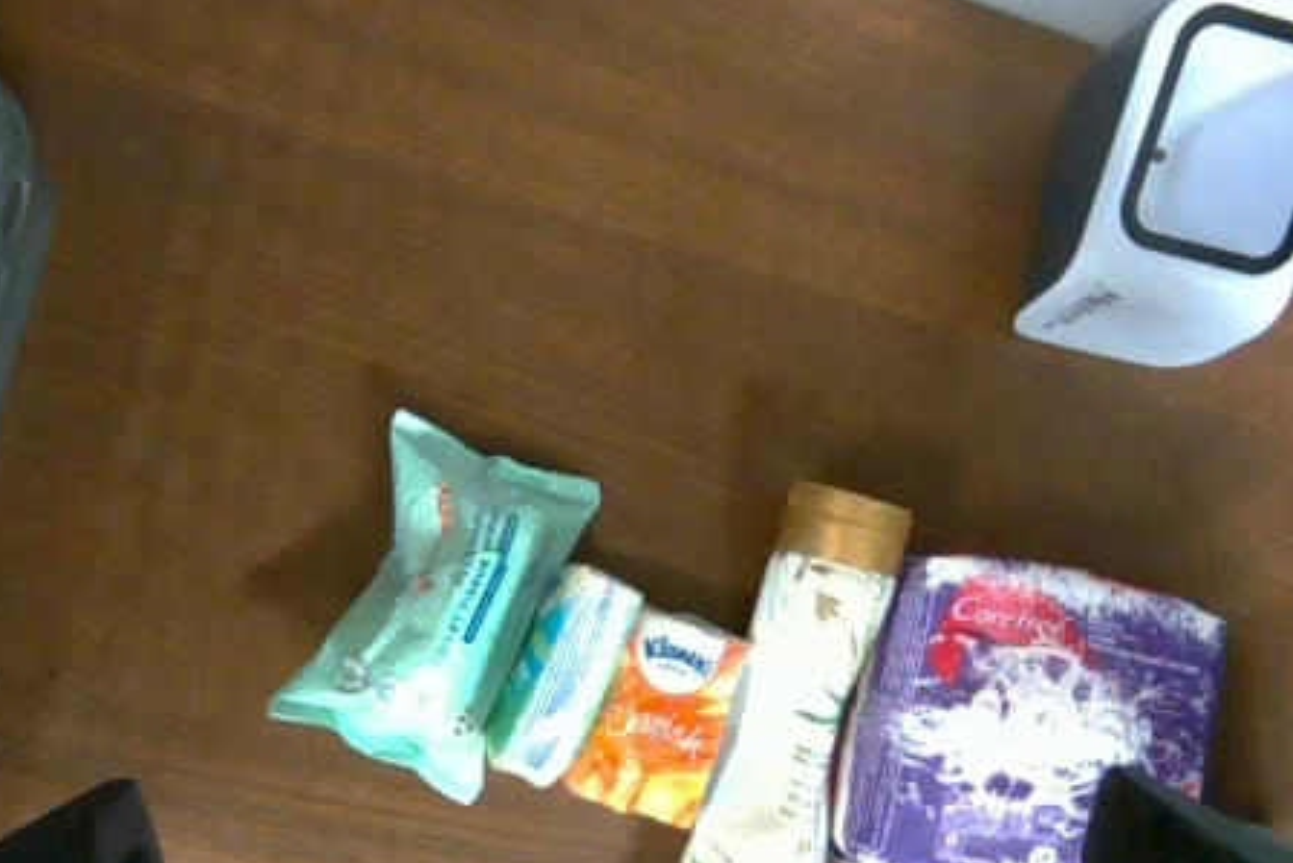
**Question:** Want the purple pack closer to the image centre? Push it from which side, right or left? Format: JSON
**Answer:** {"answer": "right"}

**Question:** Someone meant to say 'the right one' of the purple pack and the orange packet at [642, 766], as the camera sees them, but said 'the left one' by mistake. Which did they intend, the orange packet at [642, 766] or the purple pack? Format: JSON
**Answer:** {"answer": "the purple pack"}

